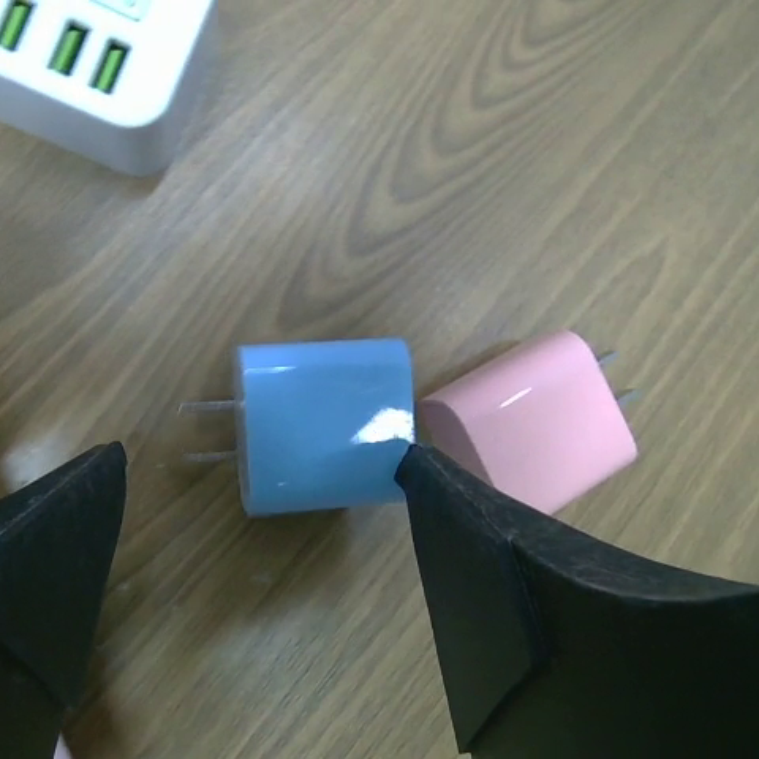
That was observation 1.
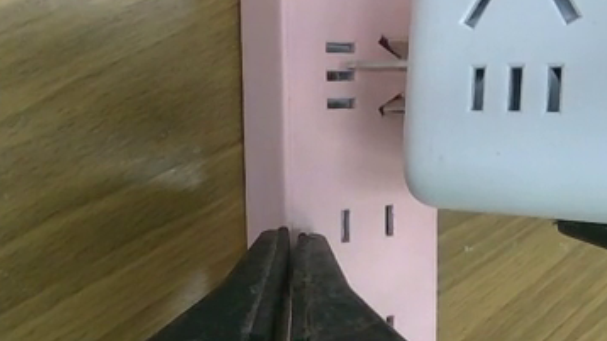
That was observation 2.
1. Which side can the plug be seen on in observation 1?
right
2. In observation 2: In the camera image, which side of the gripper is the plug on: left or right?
right
